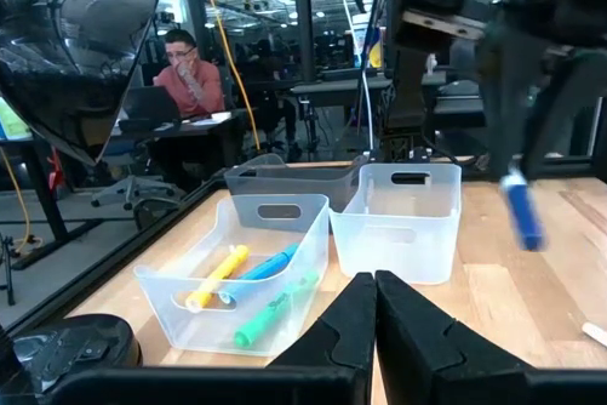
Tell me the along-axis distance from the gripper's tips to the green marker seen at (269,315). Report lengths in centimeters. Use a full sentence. Only counting the approach direction, the green marker seen at (269,315) is forward of the fingertip plane by 18.1 centimeters.
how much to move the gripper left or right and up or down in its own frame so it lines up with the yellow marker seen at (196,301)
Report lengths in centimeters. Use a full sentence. The sideways and vertical offset from the gripper's axis to the yellow marker seen at (196,301) is 12.5 centimeters left and 11.4 centimeters down.
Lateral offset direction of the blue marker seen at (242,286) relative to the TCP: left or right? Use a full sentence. To grasp the blue marker seen at (242,286), the jaws have to slide left.
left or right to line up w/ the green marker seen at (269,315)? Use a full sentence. Horizontally, the green marker seen at (269,315) is offset from the gripper to the left.
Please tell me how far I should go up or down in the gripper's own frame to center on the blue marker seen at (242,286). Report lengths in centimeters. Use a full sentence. The up/down offset of the blue marker seen at (242,286) from the tool axis, in the tool frame, is 9.6 centimeters down.
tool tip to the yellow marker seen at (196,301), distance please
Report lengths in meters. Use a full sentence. The separation between the fingertips and the yellow marker seen at (196,301) measures 0.249 meters.
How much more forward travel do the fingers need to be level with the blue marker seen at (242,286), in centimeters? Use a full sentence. The along-axis distance from the fingertips to the blue marker seen at (242,286) works out to 17.4 centimeters.
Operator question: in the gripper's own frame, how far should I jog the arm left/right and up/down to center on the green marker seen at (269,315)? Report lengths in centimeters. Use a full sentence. Aligning the claw with the green marker seen at (269,315) in the end effector's frame takes 6.6 centimeters left and 12.7 centimeters down.
